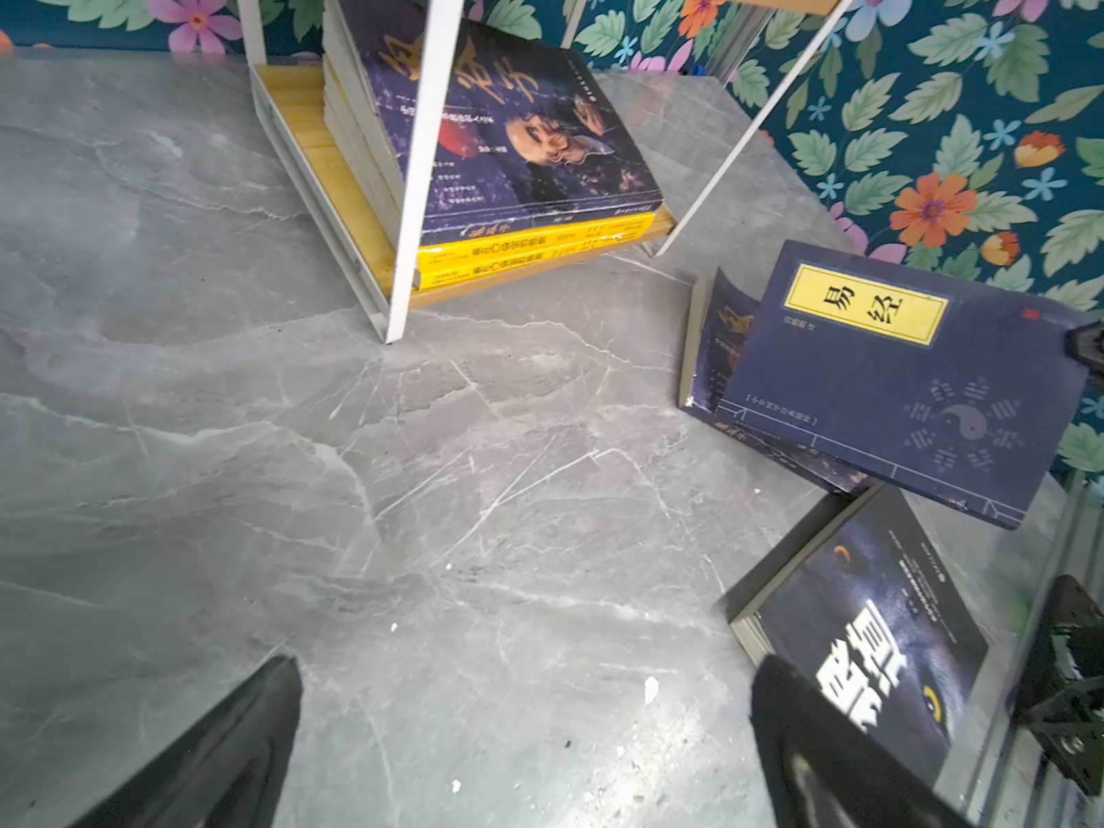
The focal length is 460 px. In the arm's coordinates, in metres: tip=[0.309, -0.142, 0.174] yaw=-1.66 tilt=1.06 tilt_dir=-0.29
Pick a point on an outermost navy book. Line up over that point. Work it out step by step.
Outermost navy book: at (862, 613)
Spot straight below the gripper: (412, 713)
Gap right in the picture ≈ 0.320 m
Gap up in the picture ≈ 0.057 m
Picture right, in the arm's axes = (cos(yaw), sin(yaw)) = (cos(-1.66), sin(-1.66)) = (-0.089, -0.996)
Picture up, in the arm's axes = (-sin(yaw), cos(yaw)) = (0.996, -0.089)
Move = gap right × picture right + gap up × picture up = 0.320 × (-0.089, -0.996) + 0.057 × (0.996, -0.089) = (0.028, -0.324) m
Goal = tip + move = (0.309, -0.142) + (0.028, -0.324) = (0.337, -0.466) m
Distance to move = √(0.028² + (-0.324)²) = 0.325 m
Lined up already (within 0.02 m)? 0.325 ≥ 0.02, so no
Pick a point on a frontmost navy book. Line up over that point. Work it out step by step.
Frontmost navy book: at (908, 369)
Spot straight below the gripper: (412, 713)
Gap right in the picture ≈ 0.287 m
Gap up in the picture ≈ 0.178 m
Picture right, in the arm's axes = (cos(yaw), sin(yaw)) = (cos(-1.66), sin(-1.66)) = (-0.089, -0.996)
Picture up, in the arm's axes = (-sin(yaw), cos(yaw)) = (0.996, -0.089)
Move = gap right × picture right + gap up × picture up = 0.287 × (-0.089, -0.996) + 0.178 × (0.996, -0.089) = (0.152, -0.302) m
Goal = tip + move = (0.309, -0.142) + (0.152, -0.302) = (0.461, -0.444) m
Distance to move = √(0.152² + (-0.302)²) = 0.338 m
Lined up already (within 0.02 m)? 0.338 ≥ 0.02, so no
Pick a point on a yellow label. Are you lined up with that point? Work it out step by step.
Yellow label: at (894, 312)
Spot straight below the gripper: (412, 713)
Gap right in the picture ≈ 0.274 m
Gap up in the picture ≈ 0.210 m
Picture right, in the arm's axes = (cos(yaw), sin(yaw)) = (cos(-1.66), sin(-1.66)) = (-0.089, -0.996)
Picture up, in the arm's axes = (-sin(yaw), cos(yaw)) = (0.996, -0.089)
Move = gap right × picture right + gap up × picture up = 0.274 × (-0.089, -0.996) + 0.210 × (0.996, -0.089) = (0.185, -0.292) m
Goal = tip + move = (0.309, -0.142) + (0.185, -0.292) = (0.494, -0.434) m
Distance to move = √(0.185² + (-0.292)²) = 0.346 m
Lined up (within 0.02 m)? 0.346 ≥ 0.02, so no
